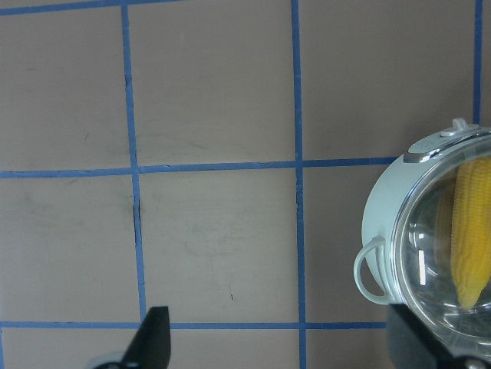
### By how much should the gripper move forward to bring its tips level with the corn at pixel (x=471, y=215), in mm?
243 millimeters

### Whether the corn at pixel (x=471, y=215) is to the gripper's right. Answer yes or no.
yes

